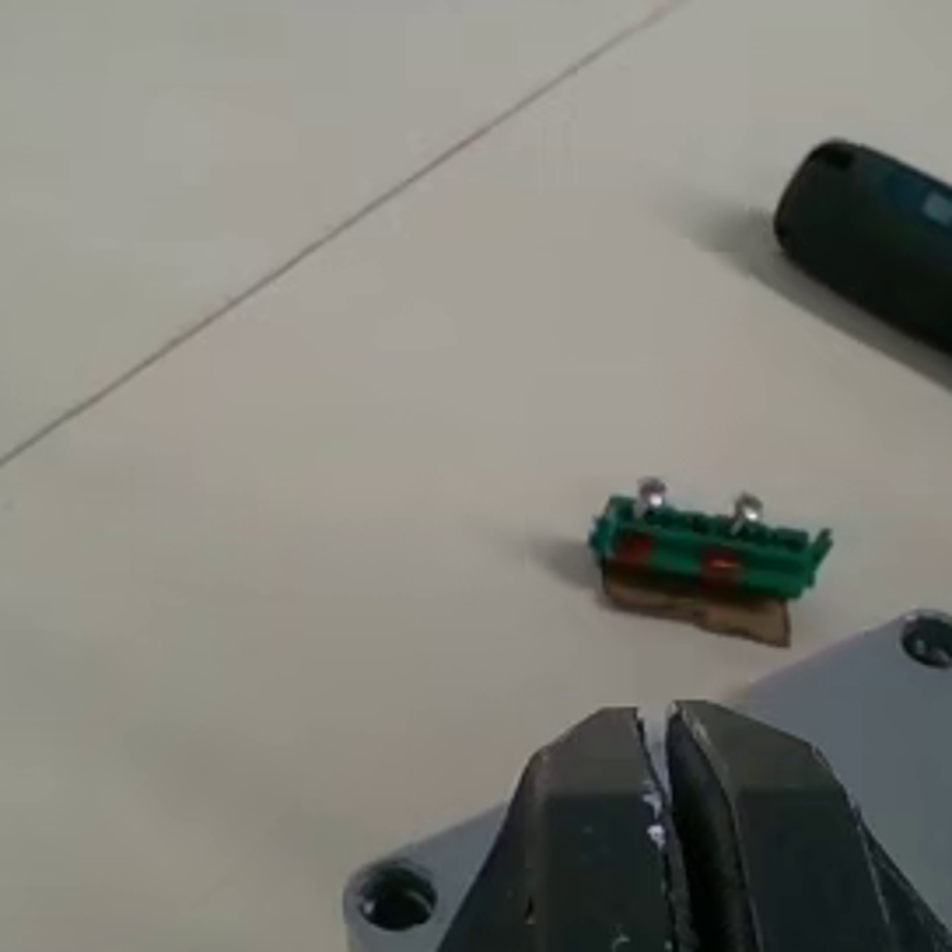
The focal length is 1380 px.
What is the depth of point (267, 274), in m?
0.32
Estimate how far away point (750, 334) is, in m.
0.36
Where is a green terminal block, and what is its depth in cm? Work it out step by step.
Pixel: (740, 554)
Edge pixels: (595, 524), (824, 559)
Apparent span = √((824 - 595)² + (559 - 524)²) = 232 px
Actual span ≈ 4.8 cm
Distance from the camera = focal length × actual span / apparent span = 1380 × 4.8 / 232 = 28.6 cm
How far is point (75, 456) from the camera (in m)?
0.27
